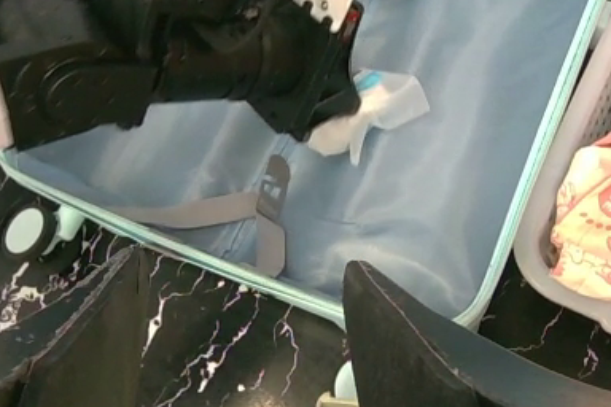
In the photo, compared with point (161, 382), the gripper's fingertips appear higher.
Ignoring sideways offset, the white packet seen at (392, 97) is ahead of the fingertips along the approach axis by 295 millimetres.
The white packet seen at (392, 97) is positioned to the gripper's right.
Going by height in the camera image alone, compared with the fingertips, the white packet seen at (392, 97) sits higher.
